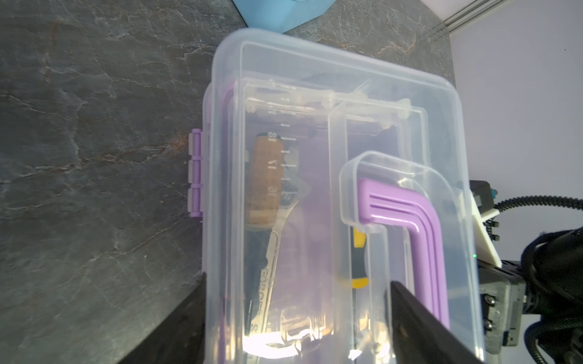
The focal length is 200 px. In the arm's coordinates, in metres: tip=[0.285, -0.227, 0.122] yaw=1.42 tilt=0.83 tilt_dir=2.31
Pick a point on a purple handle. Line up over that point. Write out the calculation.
Purple handle: pixel (389, 205)
Where the gripper would land: (223, 254)
Error right in the image ≈ 0.041 m
Error up in the image ≈ 0.039 m
Image right, in the arm's axes = (cos(yaw), sin(yaw)) = (cos(1.42), sin(1.42)) = (0.150, 0.989)
Image up, in the arm's axes = (-sin(yaw), cos(yaw)) = (-0.989, 0.150)
Move = error right * image right + error up * image up = 0.041 * (0.150, 0.989) + 0.039 * (-0.989, 0.150) = (-0.032, 0.046) m
New position = tip + move = (0.285, -0.227) + (-0.032, 0.046) = (0.253, -0.181) m
Length of the move = sqrt((-0.032)^2 + 0.046^2) = 0.056 m
Lined up before the move (within 0.02 m)? 0.056 >= 0.02, so no
